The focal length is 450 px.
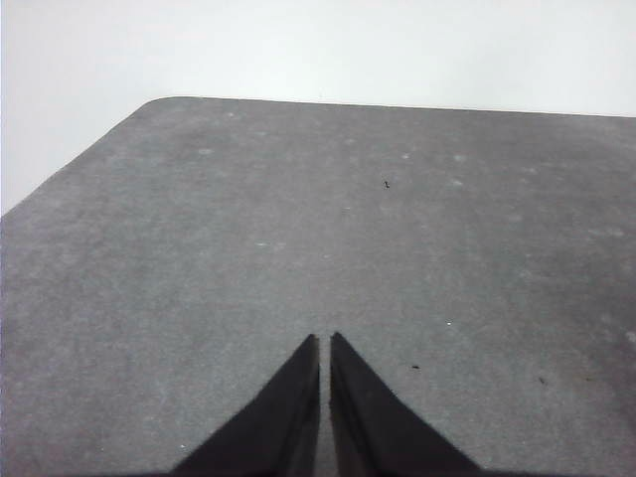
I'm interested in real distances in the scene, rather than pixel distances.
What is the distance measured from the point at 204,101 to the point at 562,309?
57.4 centimetres

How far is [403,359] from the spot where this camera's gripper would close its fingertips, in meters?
0.164

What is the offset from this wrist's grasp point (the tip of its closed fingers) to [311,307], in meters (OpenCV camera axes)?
(-0.010, 0.017, 0.186)

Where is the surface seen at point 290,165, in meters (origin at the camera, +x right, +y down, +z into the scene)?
(-0.039, -0.083, 0.508)

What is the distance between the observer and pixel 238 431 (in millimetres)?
77

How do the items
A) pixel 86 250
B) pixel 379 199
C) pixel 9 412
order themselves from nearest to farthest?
pixel 9 412
pixel 86 250
pixel 379 199

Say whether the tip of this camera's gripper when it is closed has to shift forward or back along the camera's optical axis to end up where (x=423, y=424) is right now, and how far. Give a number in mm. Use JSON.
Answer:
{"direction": "back", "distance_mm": 44}

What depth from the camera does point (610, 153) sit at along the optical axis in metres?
0.573

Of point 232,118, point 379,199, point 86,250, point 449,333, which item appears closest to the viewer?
point 449,333

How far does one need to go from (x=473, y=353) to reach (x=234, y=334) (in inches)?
5.90

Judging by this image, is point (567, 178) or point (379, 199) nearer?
point (379, 199)

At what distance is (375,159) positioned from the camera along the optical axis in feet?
1.743

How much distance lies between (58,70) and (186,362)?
2.048ft

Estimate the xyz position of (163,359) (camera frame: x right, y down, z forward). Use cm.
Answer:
(-9.5, 7.1, 26.6)

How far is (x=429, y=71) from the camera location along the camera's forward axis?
0.680 m

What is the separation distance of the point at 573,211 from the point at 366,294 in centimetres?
25.3

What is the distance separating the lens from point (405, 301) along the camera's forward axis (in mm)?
319

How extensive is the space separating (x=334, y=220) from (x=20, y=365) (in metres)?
0.253

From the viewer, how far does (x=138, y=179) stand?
0.462 metres

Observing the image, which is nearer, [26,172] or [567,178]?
[567,178]

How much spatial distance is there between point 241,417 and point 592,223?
0.434m

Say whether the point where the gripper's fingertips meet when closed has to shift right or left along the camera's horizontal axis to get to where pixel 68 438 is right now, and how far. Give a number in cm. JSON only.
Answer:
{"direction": "left", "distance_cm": 12.7}

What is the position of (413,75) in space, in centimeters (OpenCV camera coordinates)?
(13.4, -24.9, 68.4)

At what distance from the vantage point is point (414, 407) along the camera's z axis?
24.5cm

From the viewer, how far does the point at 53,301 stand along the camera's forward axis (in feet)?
1.000

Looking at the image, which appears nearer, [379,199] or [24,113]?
[379,199]

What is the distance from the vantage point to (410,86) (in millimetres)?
693
